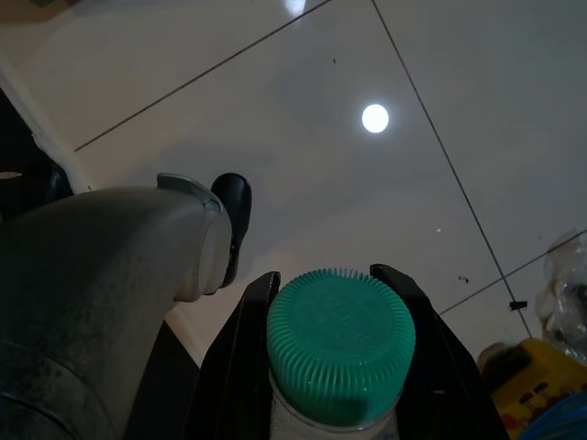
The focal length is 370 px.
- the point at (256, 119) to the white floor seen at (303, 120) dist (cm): 7.6
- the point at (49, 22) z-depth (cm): 56.5
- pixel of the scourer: no scourer visible
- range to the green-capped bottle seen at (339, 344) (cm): 6.4
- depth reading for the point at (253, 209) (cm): 62.5
